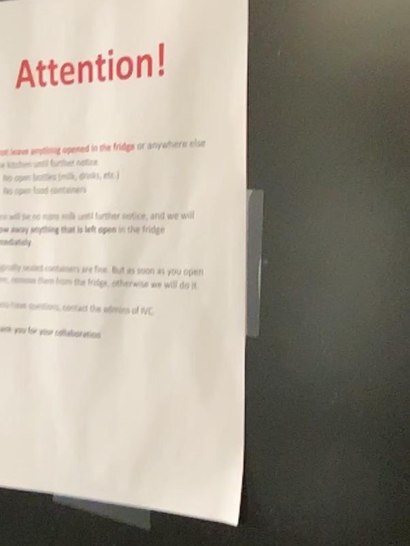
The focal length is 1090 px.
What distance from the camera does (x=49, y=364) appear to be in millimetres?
664

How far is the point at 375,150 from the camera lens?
54 centimetres

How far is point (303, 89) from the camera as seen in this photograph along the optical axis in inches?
22.2

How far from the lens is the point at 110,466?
64 cm

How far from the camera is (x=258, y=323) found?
0.58m

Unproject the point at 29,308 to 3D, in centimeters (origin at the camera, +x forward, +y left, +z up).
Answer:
(67, 11, -2)

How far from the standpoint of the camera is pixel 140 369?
2.04 feet

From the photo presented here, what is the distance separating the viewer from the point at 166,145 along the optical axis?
0.61 m

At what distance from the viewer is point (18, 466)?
2.23 ft

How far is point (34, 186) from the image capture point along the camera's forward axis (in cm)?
67
